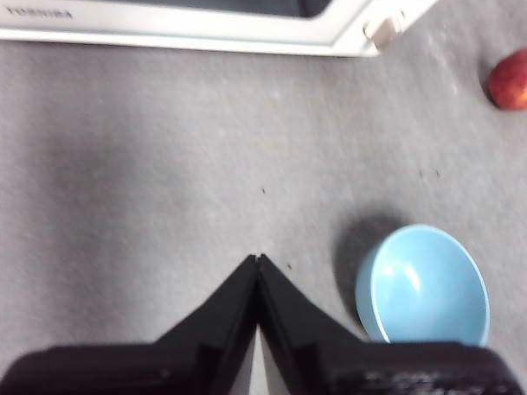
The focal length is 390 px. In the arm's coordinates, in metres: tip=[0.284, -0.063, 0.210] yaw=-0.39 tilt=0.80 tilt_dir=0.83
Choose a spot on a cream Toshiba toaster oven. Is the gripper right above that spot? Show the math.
Cream Toshiba toaster oven: pixel (189, 19)
Where the gripper would land: (169, 321)
Gap right in the picture ~ -0.010 m (measured parallel to the ground, though from here the point appears right of the landing spot)
Gap up in the picture ~ 0.227 m
Picture right, in the arm's axes = (cos(yaw), sin(yaw)) = (cos(-0.39), sin(-0.39)) = (0.925, -0.380)
Picture up, in the arm's axes = (-sin(yaw), cos(yaw)) = (0.380, 0.925)
Move = gap right * picture right + gap up * picture up = -0.010 * (0.925, -0.380) + 0.227 * (0.380, 0.925) = (0.077, 0.214) m
Target = tip + move = (0.284, -0.063) + (0.077, 0.214) = (0.361, 0.151) m
Length of the move = sqrt(0.077**2 + 0.214**2) = 0.227 m
Lined up (within 0.02 m)? 0.227 >= 0.02, so no
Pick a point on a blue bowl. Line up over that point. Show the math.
Blue bowl: pixel (423, 287)
Where the gripper would land: (169, 321)
Gap right in the picture ~ 0.239 m
Gap up in the picture ~ 0.033 m
Picture right, in the arm's axes = (cos(yaw), sin(yaw)) = (cos(-0.39), sin(-0.39)) = (0.925, -0.380)
Picture up, in the arm's axes = (-sin(yaw), cos(yaw)) = (0.380, 0.925)
Move = gap right * picture right + gap up * picture up = 0.239 * (0.925, -0.380) + 0.033 * (0.380, 0.925) = (0.234, -0.060) m
Target = tip + move = (0.284, -0.063) + (0.234, -0.060) = (0.518, -0.123) m
Length of the move = sqrt(0.234**2 + (-0.060)**2) = 0.242 m
Lined up before moving (within 0.02 m)? 0.242 >= 0.02, so no
